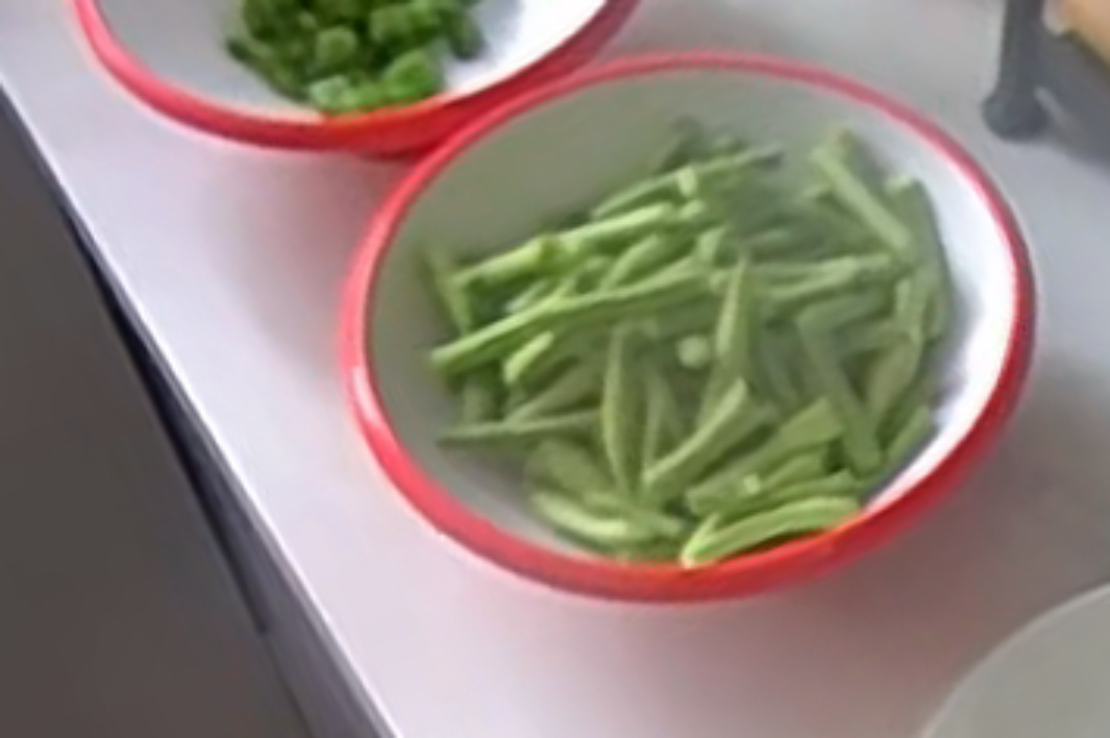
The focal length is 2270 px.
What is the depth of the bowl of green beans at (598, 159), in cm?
68.4
